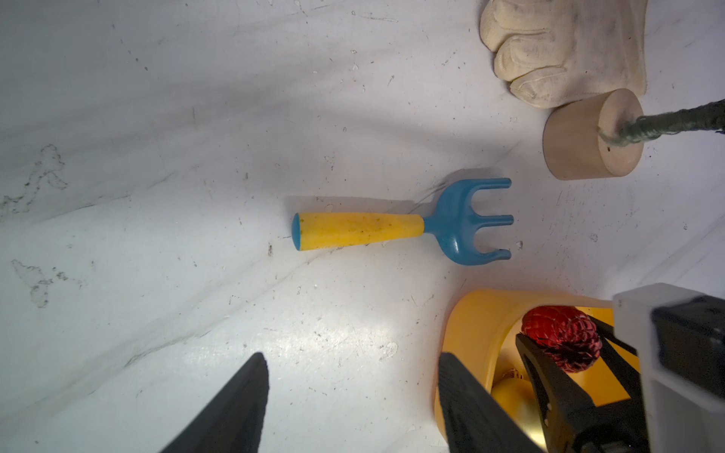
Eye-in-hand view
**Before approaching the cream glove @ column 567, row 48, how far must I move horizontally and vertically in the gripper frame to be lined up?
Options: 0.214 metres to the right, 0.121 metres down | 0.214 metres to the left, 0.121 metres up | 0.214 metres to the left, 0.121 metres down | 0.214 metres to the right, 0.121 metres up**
0.214 metres to the right, 0.121 metres up

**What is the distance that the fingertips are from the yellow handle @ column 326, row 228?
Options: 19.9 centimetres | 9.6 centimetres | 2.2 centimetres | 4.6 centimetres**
9.6 centimetres

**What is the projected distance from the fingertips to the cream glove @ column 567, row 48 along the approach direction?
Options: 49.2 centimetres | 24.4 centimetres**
24.4 centimetres

